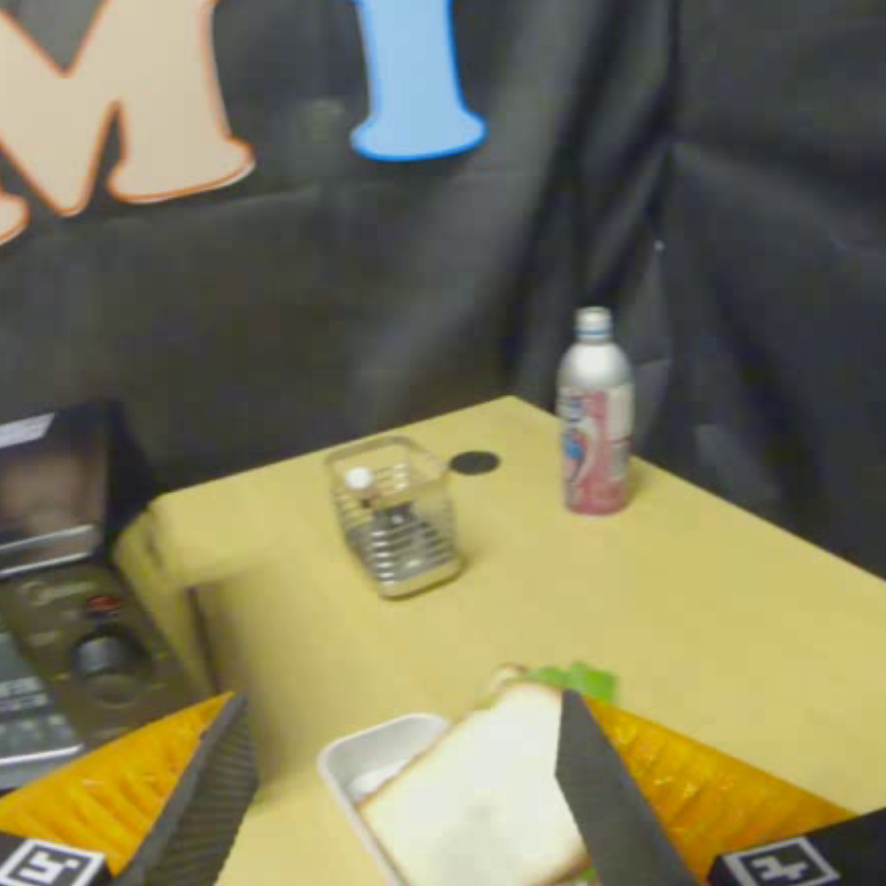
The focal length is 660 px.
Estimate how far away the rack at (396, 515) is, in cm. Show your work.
Real size ≈ 8.1 cm
Edge pixels: (343, 527), (453, 505)
Apparent size = √((453 − 343)² + (527 − 505)²) = 112 px
Depth = focal length × real size ÷ apparent size = 660 × 8.1 ÷ 112 = 47.7 cm
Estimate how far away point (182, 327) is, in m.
0.678
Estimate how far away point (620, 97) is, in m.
0.787
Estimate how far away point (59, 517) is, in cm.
24.9
